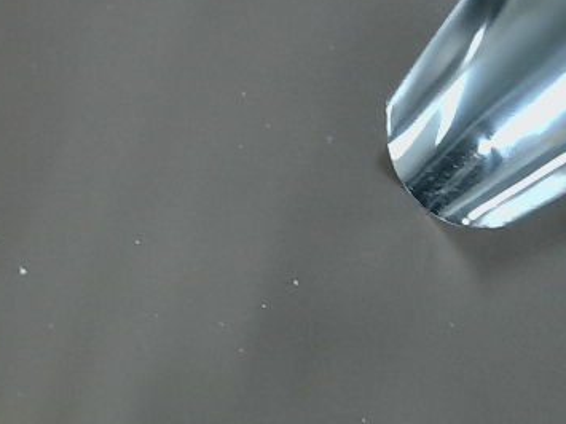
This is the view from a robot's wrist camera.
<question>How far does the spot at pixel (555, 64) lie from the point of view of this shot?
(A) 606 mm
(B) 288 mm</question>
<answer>B</answer>
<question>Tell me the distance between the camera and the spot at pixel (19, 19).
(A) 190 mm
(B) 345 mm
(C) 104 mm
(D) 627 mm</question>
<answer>B</answer>
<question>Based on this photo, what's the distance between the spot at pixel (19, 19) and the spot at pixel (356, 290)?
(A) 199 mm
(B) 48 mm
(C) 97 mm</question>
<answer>A</answer>
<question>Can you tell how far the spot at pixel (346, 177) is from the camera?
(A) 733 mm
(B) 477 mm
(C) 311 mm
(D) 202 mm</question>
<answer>C</answer>
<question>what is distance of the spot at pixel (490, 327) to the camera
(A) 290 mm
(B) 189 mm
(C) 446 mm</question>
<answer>A</answer>
